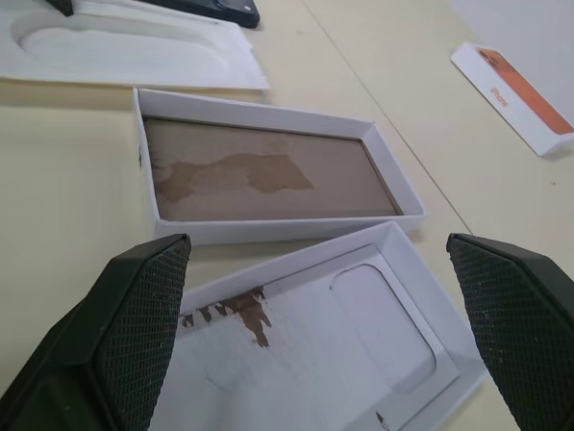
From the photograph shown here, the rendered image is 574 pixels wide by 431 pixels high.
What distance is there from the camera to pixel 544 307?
65mm

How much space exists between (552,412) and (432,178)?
1.006 feet

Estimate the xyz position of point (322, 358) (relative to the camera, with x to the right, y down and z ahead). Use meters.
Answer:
(0.018, 0.073, 0.193)

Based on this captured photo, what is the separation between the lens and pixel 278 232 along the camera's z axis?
21.5 centimetres

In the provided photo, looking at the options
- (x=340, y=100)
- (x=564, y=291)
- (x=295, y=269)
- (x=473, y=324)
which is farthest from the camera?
(x=340, y=100)

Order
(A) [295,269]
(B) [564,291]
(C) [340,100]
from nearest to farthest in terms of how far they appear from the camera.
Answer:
1. (B) [564,291]
2. (A) [295,269]
3. (C) [340,100]

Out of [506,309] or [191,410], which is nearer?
[506,309]

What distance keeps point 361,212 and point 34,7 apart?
0.265 m

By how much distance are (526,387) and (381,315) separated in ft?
0.519

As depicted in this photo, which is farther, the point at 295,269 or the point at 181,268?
the point at 295,269

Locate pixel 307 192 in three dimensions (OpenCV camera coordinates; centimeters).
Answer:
(1.4, -1.5, 26.2)

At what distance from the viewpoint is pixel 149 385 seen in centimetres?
7.2

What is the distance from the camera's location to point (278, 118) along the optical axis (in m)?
0.276

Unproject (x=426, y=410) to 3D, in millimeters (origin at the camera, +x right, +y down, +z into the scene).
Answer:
(72, 101, 194)

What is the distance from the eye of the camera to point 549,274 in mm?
70

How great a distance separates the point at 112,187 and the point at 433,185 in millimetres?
265

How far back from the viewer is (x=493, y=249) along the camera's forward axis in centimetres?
8.2

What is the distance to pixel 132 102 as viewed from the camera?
0.243 m

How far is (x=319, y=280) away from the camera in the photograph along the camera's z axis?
21.9 cm

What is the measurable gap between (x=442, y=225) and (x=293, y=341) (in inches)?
7.17

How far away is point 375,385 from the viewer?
195 millimetres

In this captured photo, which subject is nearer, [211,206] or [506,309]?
[506,309]

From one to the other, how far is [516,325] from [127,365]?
2.85 inches
